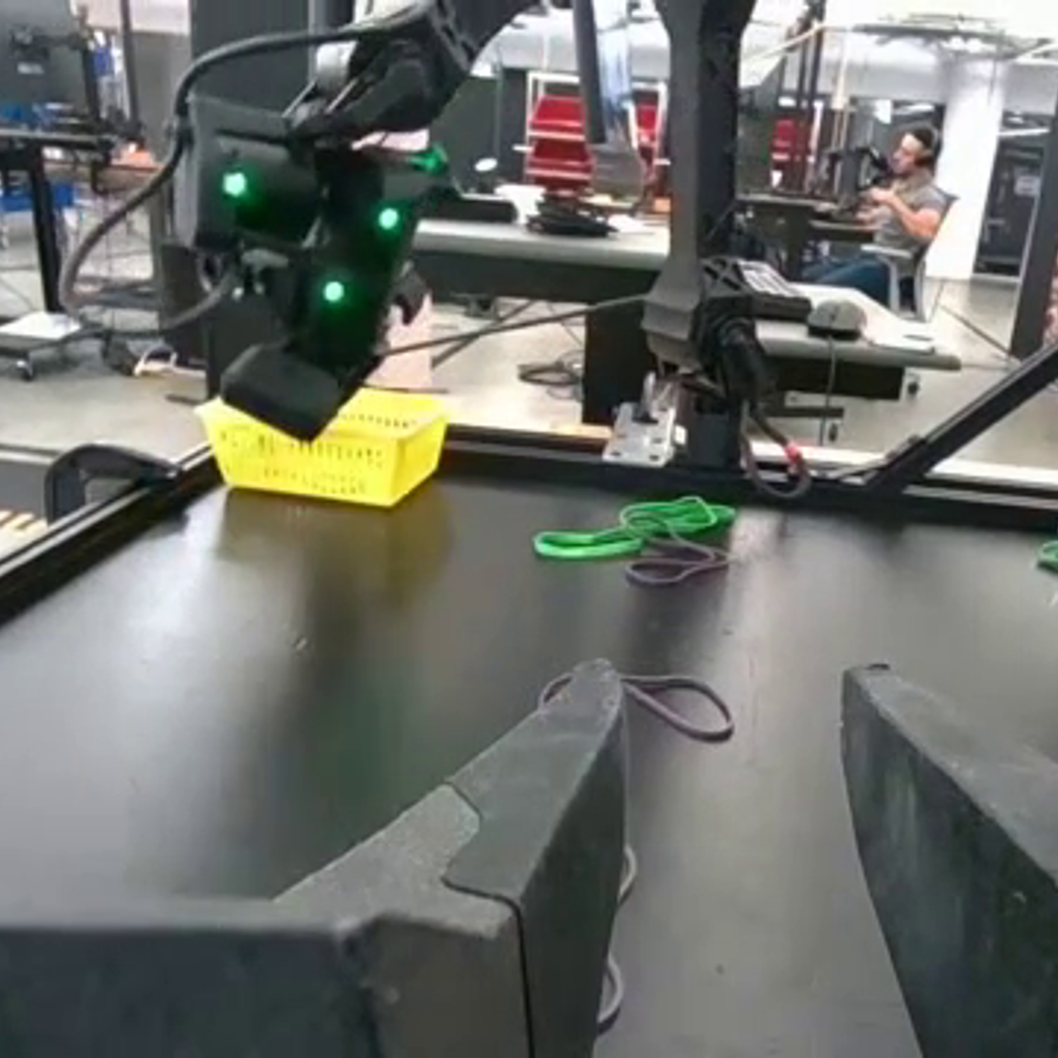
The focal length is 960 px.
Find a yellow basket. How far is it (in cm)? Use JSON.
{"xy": [371, 456], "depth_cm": 65.2}
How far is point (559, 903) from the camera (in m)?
0.069
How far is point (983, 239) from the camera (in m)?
4.047
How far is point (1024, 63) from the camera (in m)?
3.819
